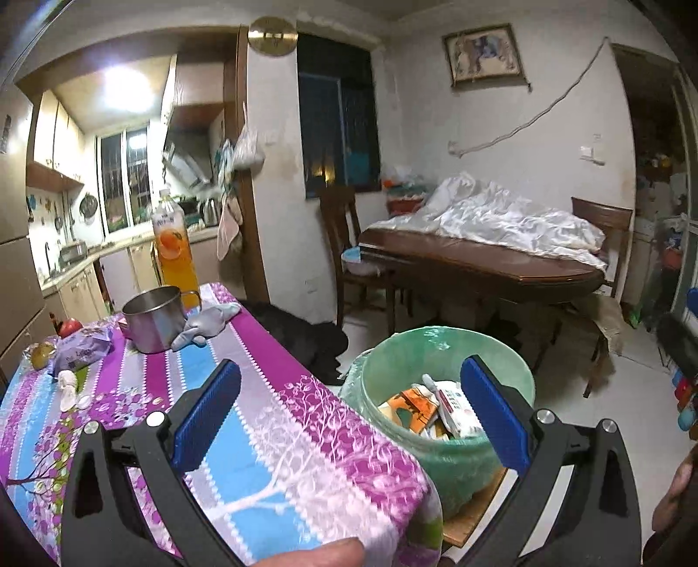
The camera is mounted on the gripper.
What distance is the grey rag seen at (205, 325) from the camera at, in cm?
Approximately 43.6 cm.
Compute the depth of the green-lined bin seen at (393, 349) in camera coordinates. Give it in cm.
The camera is 42.6 cm from the green-lined bin seen at (393, 349).
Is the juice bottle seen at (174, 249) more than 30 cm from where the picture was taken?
Yes.
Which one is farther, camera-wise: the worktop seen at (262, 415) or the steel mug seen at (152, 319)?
The steel mug.
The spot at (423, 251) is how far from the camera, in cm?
The spot at (423, 251) sits about 81.6 cm away.
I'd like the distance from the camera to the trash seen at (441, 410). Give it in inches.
14.7 in or so.
